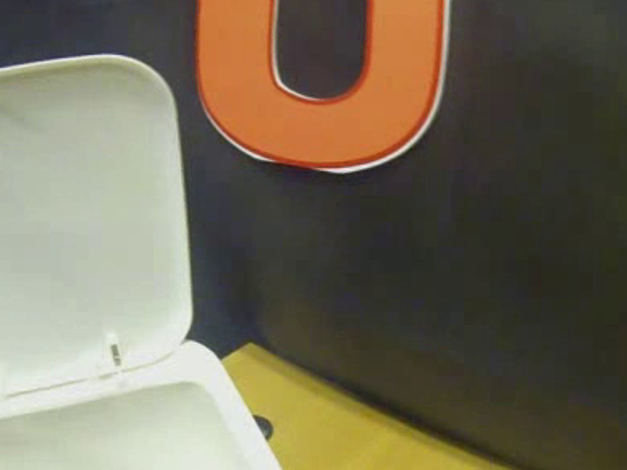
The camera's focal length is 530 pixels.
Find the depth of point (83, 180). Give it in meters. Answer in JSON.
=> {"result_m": 0.240}
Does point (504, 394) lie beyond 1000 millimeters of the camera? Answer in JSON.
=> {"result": false}
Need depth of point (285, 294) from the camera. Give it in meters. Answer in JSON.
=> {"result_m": 0.596}
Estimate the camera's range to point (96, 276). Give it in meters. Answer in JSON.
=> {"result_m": 0.262}
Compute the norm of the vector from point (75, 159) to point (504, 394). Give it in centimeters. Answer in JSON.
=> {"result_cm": 42.9}
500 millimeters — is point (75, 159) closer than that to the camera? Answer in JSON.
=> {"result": true}
